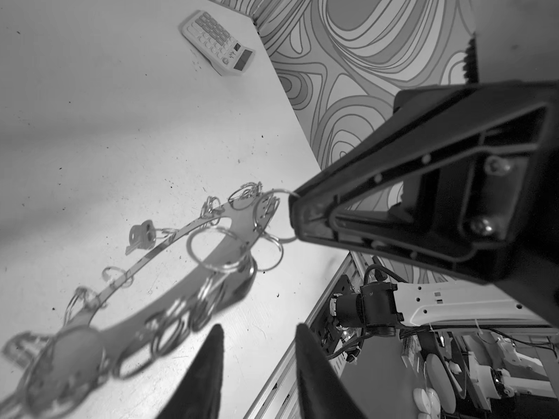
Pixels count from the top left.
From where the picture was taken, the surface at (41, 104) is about 24.4 cm away.
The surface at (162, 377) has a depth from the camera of 26.0 cm.
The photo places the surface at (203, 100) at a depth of 44.0 cm.
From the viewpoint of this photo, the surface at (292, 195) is 9.2 cm away.
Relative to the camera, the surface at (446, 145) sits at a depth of 8.0 cm.
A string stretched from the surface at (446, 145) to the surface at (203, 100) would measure 44.9 cm.
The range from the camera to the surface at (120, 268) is 25.9 cm.
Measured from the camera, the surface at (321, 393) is 6.3 cm away.
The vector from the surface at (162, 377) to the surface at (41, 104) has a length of 32.5 cm.
